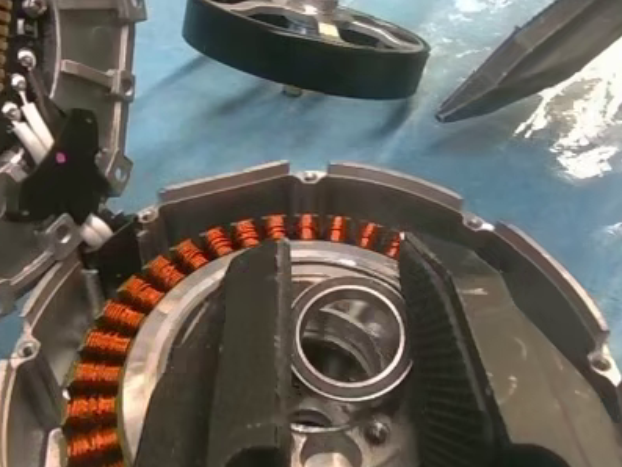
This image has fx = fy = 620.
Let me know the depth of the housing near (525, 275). 11.2 centimetres.
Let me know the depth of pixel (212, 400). 6.7 centimetres.
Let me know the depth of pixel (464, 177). 18.9 centimetres.
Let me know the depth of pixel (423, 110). 21.7 centimetres.
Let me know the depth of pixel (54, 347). 10.1 centimetres.
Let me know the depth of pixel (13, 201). 9.6 centimetres.
